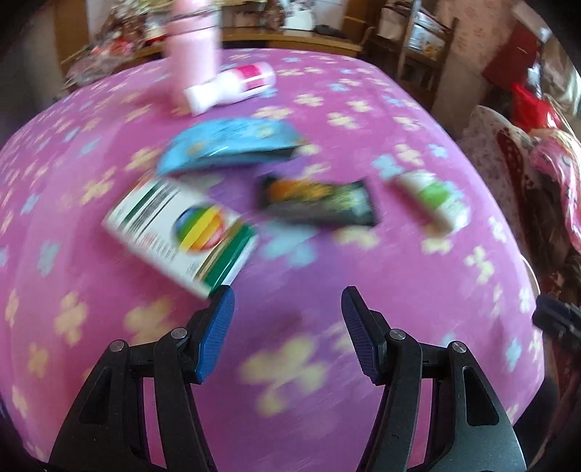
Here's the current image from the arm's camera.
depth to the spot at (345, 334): 130 mm
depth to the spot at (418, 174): 195 mm
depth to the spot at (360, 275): 152 mm
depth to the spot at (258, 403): 103 mm
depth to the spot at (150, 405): 90 mm
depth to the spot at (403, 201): 195 mm
